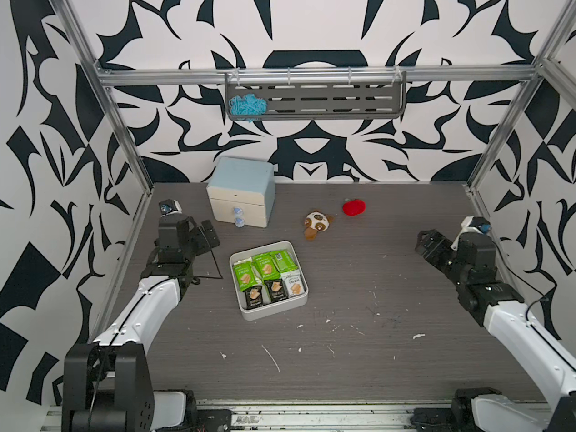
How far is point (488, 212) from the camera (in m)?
1.194
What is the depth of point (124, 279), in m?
0.992
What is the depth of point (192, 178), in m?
1.236
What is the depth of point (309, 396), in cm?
79.7
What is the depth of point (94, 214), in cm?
96.2
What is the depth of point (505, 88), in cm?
98.6
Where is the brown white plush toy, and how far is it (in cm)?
(316, 221), 108.0 cm
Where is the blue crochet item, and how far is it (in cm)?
(251, 107), 92.0 cm
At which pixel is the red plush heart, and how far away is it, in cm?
(353, 208), 114.1 cm
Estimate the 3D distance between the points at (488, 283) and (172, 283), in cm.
57.9
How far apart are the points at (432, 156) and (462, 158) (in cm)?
10.9
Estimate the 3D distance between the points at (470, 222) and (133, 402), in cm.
71.1
